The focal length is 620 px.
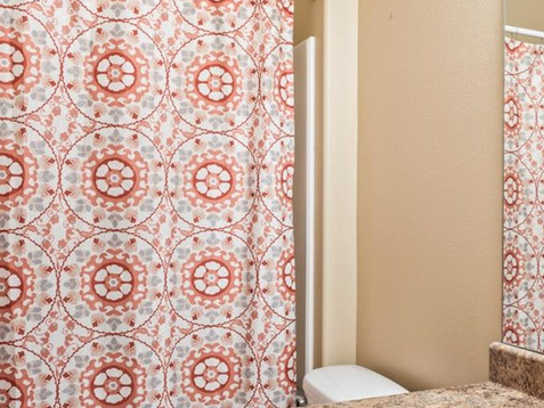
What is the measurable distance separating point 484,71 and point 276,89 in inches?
30.2

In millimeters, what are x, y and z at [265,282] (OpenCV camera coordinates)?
(-14, 244, 1951)

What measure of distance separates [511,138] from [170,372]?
1211 mm

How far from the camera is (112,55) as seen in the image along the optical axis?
1895 mm

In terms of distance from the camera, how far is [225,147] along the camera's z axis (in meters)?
1.95

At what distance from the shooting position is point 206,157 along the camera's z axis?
1935 mm

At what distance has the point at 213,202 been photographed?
6.33 feet

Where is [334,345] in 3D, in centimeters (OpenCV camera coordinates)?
(21, 46, 200)

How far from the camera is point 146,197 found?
1.90 metres

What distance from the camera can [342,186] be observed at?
201 cm

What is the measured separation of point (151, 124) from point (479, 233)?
3.33ft

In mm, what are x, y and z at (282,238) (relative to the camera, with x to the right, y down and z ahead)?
(39, 110, 1966)

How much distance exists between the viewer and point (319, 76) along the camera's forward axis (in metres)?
2.03

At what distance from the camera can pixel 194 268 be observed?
6.29ft

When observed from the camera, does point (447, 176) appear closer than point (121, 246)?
Yes

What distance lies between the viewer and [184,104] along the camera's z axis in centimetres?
193

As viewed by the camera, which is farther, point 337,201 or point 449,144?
point 337,201

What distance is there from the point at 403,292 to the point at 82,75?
1.09 metres

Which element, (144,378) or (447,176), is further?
(144,378)

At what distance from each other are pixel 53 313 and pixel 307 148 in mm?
890

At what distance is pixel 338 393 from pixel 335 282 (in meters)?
0.43
